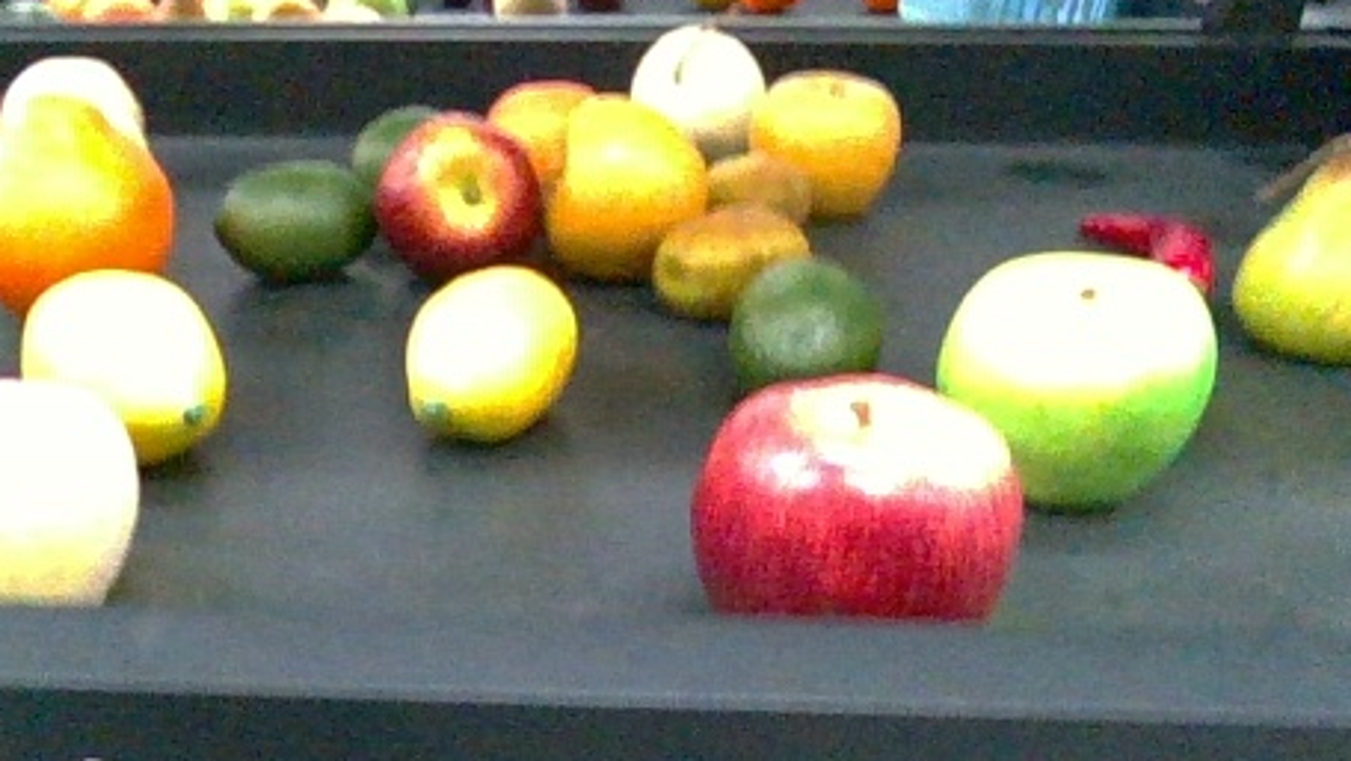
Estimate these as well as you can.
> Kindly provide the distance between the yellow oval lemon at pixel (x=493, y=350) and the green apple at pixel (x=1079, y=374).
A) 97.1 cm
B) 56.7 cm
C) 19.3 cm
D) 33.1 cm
C
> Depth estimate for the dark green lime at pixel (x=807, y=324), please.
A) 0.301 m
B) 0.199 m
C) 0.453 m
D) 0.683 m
C
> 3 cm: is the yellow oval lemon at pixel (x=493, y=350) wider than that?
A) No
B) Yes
B
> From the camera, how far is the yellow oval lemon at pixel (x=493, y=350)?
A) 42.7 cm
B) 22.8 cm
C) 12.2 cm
A
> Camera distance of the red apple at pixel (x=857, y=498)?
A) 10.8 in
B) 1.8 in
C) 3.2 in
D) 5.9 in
A
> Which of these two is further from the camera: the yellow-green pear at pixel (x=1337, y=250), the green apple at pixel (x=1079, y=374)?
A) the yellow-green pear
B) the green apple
A
